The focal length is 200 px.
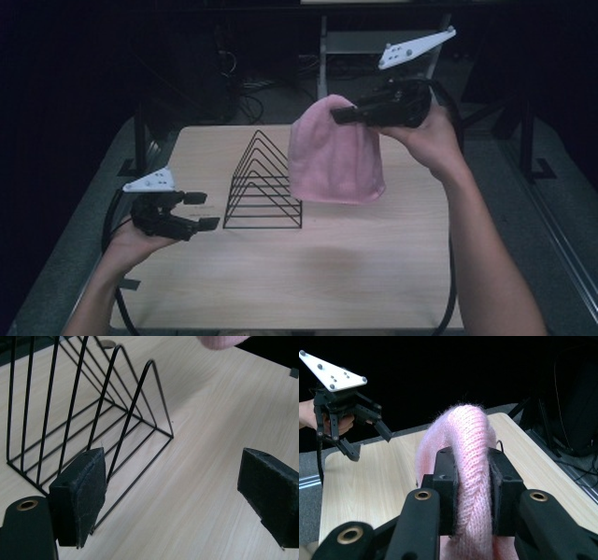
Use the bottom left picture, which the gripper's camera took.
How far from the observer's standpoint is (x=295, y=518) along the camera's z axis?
62mm

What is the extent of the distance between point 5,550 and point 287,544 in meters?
0.081

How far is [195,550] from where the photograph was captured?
0.802 ft

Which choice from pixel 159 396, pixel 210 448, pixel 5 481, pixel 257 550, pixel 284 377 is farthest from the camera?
pixel 284 377

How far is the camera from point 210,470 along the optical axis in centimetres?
31.4

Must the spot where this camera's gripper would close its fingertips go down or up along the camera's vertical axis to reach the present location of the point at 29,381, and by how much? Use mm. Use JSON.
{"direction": "up", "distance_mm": 79}

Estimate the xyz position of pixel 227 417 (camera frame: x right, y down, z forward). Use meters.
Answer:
(0.152, -0.059, 0.391)

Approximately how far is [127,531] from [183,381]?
33.4 cm

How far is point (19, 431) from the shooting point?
12.94 inches

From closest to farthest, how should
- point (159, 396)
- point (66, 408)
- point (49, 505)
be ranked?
1. point (49, 505)
2. point (66, 408)
3. point (159, 396)

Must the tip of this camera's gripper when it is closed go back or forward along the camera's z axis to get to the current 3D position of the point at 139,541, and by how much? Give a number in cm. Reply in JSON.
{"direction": "forward", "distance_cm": 13.2}

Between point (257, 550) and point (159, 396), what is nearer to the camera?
point (257, 550)

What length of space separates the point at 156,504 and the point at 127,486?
47 millimetres

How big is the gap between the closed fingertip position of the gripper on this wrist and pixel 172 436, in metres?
0.229

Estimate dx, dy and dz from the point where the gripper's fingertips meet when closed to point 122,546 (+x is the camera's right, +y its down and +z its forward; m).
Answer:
(-0.044, 0.109, 0.127)

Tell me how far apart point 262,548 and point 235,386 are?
1.115ft

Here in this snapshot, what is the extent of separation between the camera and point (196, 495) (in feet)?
0.940

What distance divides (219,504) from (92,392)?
1.002 ft

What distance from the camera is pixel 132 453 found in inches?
12.53

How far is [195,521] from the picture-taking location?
0.870 ft

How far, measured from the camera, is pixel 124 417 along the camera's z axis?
367mm

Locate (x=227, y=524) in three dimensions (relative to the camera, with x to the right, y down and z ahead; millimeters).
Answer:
(104, 102, 266)

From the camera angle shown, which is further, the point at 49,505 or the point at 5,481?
the point at 5,481

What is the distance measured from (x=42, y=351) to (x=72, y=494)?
521mm

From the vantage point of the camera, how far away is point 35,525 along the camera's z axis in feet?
0.185

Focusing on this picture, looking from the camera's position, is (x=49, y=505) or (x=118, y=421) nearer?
(x=49, y=505)

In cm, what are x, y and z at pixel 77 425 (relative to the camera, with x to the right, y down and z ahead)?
(-12.2, -3.9, 34.7)
